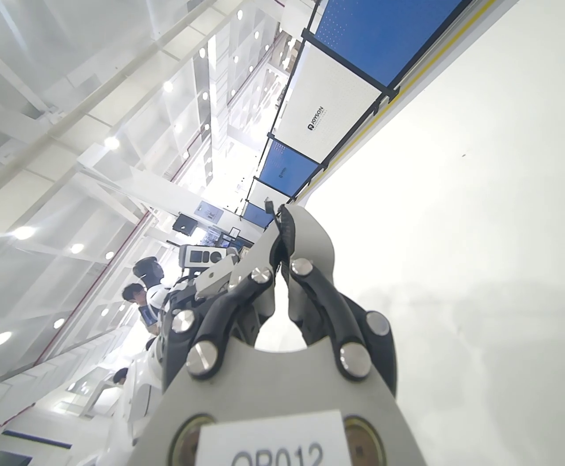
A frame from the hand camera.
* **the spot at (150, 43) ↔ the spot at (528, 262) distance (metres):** 5.17
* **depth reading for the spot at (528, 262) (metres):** 0.13
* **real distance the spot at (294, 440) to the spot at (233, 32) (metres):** 6.18
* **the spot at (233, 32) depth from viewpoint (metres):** 4.37
